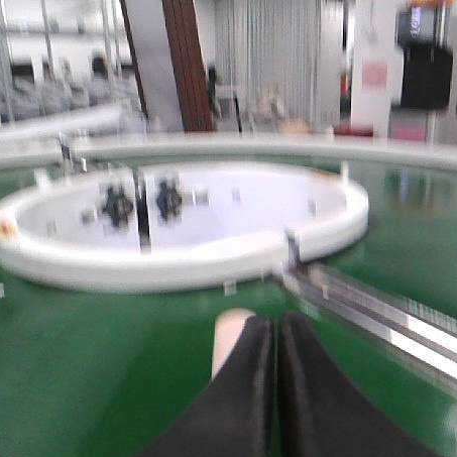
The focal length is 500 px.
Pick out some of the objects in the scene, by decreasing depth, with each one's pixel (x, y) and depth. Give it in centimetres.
black plastic part: [168, 200]; 110.1 cm
black plastic part: [117, 205]; 102.5 cm

